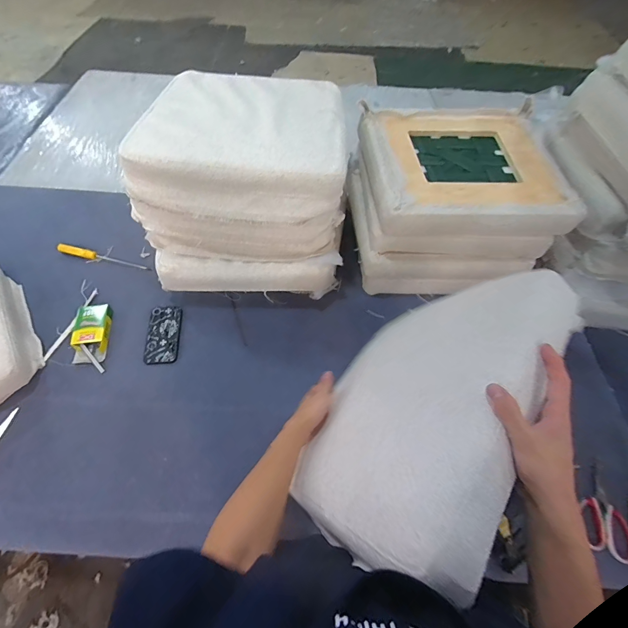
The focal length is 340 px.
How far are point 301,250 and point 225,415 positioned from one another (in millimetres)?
435

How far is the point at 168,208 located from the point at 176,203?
0.095ft

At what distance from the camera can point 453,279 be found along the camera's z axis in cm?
92.7

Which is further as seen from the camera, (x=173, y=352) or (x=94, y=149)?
(x=94, y=149)

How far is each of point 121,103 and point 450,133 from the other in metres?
1.794

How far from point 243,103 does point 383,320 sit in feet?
2.170

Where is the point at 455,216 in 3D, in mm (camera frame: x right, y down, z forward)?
(293, -207, 722)

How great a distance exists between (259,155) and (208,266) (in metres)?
0.289

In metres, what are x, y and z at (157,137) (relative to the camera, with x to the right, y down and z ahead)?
(-0.329, -0.368, 0.664)

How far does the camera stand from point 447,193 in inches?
30.13

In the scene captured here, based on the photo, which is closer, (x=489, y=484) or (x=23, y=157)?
(x=489, y=484)

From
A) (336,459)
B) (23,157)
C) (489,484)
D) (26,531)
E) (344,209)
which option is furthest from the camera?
(23,157)

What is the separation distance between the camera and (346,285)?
102.0 cm

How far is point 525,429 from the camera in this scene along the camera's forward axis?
38.1 cm

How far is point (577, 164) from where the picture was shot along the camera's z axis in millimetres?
963

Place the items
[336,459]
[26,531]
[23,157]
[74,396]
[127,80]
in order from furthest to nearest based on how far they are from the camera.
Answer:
[127,80], [23,157], [74,396], [26,531], [336,459]

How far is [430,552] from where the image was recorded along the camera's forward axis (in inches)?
13.17

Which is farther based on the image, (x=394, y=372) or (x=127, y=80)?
(x=127, y=80)

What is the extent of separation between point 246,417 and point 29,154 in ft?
5.588

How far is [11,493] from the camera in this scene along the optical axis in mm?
654

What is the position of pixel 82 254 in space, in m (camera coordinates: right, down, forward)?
(-0.698, -0.181, 0.962)

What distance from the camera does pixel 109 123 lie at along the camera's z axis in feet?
5.396

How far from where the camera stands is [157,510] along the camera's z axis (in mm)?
661
